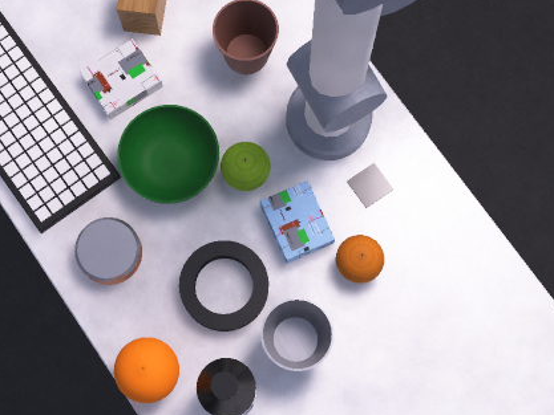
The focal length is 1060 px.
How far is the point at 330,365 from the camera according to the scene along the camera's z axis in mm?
1361

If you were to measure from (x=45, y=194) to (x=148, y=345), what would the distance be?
0.255m

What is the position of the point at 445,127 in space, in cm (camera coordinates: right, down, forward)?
(37.8, -17.9, 238.9)

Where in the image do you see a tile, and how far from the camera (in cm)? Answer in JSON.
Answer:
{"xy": [369, 184], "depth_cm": 140.9}

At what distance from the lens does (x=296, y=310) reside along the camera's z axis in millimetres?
1344

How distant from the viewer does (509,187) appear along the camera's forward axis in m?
2.361

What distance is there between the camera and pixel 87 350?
7.450 ft

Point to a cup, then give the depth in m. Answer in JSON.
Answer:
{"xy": [246, 35], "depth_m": 1.451}

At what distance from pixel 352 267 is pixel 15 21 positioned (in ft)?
1.909

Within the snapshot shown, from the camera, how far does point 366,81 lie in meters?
1.230

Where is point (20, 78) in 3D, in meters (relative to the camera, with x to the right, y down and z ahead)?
(-0.349, -0.175, 1.420)

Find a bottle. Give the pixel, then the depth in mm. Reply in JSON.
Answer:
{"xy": [226, 389], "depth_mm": 1156}

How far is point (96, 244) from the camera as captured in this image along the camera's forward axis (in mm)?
1354

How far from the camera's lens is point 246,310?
4.430 ft

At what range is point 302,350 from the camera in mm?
1360
